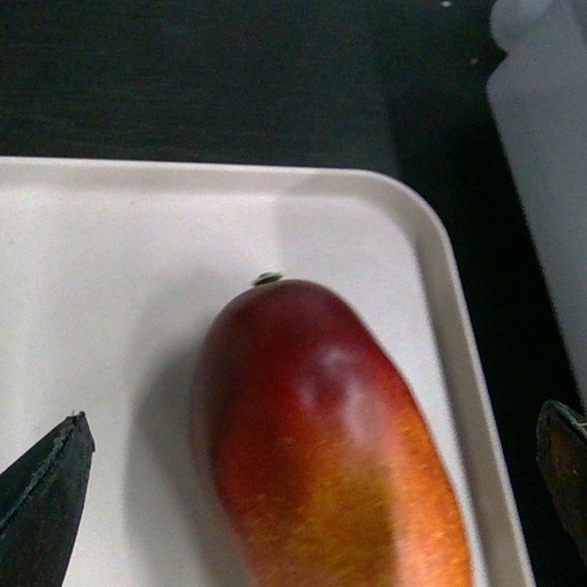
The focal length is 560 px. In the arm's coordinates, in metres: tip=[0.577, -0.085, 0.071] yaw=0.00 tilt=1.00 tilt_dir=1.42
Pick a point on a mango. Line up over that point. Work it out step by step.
Mango: at (325, 451)
Going straight down, the gripper lands at: (276, 451)
Error right in the image ≈ 0.011 m
Error up in the image ≈ 0.000 m
Image right, in the arm's axes = (cos(yaw), sin(yaw)) = (cos(0.00), sin(0.00)) = (1.000, 0.000)
Image up, in the arm's axes = (-sin(yaw), cos(yaw)) = (0.000, 1.000)
Move = error right × image right + error up × image up = 0.011 × (1.000, 0.000) + 0.000 × (0.000, 1.000) = (0.011, 0.000) m
Goal = tip + move = (0.577, -0.085) + (0.011, 0.000) = (0.588, -0.085) m
Distance to move = √(0.011² + 0.000²) = 0.011 m
Lined up before the move (within 0.02 m)? 0.011 < 0.02, so yes
